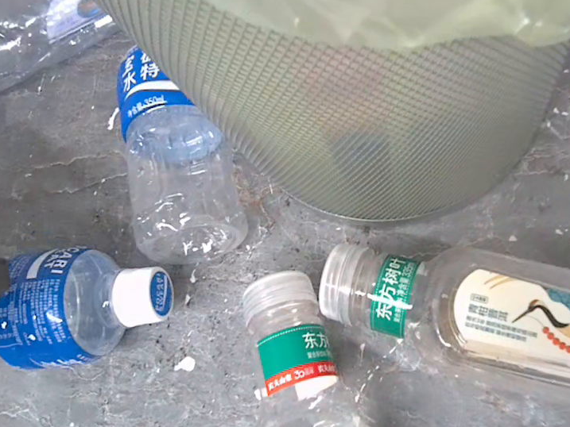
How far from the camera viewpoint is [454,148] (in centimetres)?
23.8

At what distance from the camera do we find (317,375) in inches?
10.53

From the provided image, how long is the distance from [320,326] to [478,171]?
0.115m

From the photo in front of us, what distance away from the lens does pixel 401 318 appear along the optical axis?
26.2 cm

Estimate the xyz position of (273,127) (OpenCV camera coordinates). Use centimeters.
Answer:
(-0.3, -3.2, 22.1)

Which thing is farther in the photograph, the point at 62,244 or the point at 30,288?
the point at 62,244

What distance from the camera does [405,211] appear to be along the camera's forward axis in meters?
0.297

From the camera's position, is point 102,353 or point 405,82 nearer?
point 405,82

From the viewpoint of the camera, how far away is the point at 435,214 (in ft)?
1.049

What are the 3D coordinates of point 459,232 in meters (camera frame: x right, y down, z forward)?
(0.107, 0.011, 0.312)

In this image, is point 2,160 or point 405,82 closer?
point 405,82

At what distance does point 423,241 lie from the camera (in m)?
0.317

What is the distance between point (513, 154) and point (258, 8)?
21.1 cm

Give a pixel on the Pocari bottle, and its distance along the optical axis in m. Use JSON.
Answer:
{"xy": [62, 316], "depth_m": 0.309}

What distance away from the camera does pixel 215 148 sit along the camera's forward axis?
35.2 cm

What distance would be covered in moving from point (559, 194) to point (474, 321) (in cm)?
11.5

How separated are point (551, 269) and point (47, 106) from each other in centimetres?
38.3

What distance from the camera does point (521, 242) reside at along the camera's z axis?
0.977 feet
